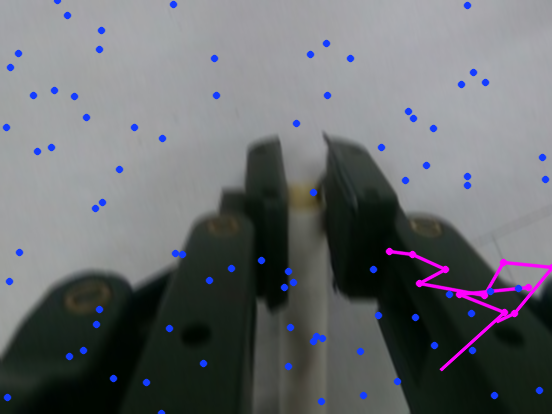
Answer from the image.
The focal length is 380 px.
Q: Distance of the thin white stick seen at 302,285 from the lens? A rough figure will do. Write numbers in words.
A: nine centimetres
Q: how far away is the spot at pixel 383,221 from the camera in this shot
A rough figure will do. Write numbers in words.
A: eight centimetres
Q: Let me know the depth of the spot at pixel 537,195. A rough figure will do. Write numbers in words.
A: eleven centimetres
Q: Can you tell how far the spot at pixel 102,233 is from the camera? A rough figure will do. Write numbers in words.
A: eleven centimetres
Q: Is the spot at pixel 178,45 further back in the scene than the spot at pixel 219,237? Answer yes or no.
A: yes
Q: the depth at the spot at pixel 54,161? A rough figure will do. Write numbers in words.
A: eleven centimetres
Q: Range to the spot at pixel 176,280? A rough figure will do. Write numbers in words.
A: six centimetres
